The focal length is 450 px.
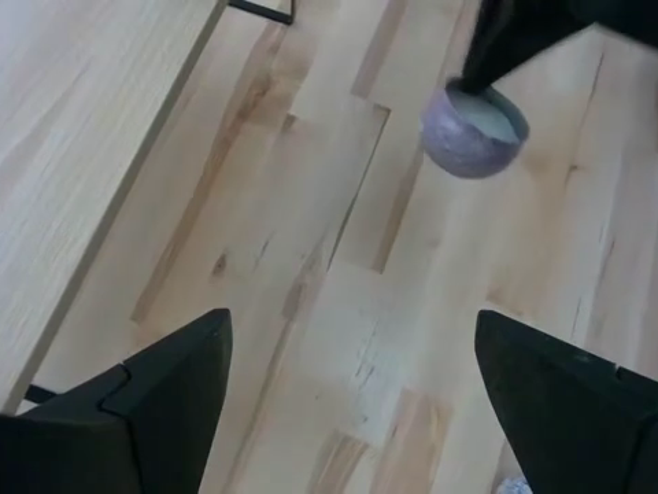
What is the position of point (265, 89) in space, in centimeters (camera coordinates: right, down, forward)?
(-6.1, -14.9, 42.3)

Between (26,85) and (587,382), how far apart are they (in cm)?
28.5

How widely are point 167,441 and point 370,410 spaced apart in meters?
0.296

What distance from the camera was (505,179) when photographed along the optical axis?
41.8 centimetres

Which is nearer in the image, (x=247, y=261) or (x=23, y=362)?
(x=23, y=362)

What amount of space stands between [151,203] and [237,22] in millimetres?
208

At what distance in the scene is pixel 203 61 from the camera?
1.396 feet

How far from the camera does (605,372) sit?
0.246 ft

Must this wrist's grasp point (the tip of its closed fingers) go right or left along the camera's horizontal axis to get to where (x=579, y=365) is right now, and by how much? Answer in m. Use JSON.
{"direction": "right", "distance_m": 0.036}

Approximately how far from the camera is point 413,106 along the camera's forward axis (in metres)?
0.432

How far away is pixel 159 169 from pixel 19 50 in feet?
0.504

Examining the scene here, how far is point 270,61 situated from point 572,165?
308 millimetres

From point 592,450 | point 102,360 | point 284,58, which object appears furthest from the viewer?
point 284,58

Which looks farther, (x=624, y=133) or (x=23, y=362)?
(x=624, y=133)

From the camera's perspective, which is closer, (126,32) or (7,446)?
(7,446)

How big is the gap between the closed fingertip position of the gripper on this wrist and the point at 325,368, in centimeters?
25.4

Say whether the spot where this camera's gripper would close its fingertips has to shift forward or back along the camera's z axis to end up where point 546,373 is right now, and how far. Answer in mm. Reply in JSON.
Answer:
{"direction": "back", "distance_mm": 29}

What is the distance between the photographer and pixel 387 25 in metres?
0.460

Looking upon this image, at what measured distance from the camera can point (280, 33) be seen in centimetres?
44.4

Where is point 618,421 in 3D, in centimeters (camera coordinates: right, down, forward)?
(4.2, 2.5, 6.4)

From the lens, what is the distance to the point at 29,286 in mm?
206

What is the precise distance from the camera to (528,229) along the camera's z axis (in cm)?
40.4

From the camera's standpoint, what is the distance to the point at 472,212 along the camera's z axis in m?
0.404

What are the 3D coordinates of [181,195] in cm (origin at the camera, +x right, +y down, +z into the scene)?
(-12.8, -4.5, 38.3)

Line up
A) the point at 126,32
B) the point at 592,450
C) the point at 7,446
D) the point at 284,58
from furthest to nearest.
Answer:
1. the point at 284,58
2. the point at 126,32
3. the point at 592,450
4. the point at 7,446

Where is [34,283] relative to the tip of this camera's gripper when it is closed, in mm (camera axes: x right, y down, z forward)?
(-148, -3, 97)

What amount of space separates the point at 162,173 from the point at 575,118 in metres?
0.400
